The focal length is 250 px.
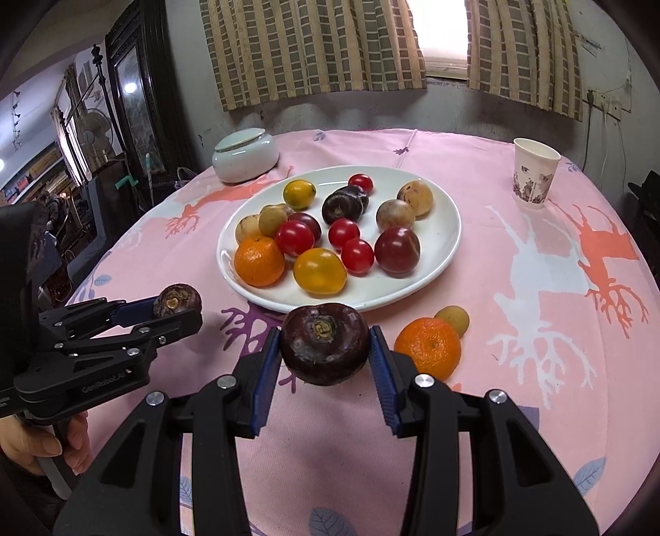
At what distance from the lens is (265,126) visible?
1.09 m

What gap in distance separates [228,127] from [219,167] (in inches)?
38.15

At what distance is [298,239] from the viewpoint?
0.693 ft

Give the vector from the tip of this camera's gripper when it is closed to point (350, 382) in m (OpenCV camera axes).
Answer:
(0.015, 0.042, 0.034)

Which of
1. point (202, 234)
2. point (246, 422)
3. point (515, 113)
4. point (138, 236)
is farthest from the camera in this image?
point (515, 113)

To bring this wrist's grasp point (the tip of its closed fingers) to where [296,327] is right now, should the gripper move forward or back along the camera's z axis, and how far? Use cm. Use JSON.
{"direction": "back", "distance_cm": 2.2}

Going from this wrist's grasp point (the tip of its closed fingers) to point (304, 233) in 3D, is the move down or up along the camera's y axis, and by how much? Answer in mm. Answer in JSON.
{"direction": "up", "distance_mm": 67}

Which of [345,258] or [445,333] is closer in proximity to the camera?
[445,333]

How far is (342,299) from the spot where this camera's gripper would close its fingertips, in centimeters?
7.9

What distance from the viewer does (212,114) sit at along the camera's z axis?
1.12 metres

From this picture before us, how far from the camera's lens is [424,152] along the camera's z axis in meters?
0.41

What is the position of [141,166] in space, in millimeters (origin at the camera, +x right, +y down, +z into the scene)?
(-1239, -687, 1254)

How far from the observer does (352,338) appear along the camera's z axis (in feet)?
0.34

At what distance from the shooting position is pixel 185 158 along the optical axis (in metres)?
1.22

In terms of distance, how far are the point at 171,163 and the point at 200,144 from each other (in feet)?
0.74

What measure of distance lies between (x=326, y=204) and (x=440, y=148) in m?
0.31

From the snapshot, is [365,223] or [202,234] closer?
[365,223]

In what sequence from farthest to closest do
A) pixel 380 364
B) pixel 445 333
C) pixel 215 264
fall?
pixel 215 264 > pixel 445 333 > pixel 380 364

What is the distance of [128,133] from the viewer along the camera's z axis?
1110 millimetres

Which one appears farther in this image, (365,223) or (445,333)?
(365,223)

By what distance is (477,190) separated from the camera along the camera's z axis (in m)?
0.30

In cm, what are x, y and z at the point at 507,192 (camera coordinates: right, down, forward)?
(26.3, -11.1, 28.8)

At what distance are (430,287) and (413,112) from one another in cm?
91.4

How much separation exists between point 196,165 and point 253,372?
1.63 metres

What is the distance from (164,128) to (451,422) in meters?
1.58

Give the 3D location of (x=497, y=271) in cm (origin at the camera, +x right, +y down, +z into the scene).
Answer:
(16.3, 0.2, 20.3)

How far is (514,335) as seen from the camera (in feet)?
0.51
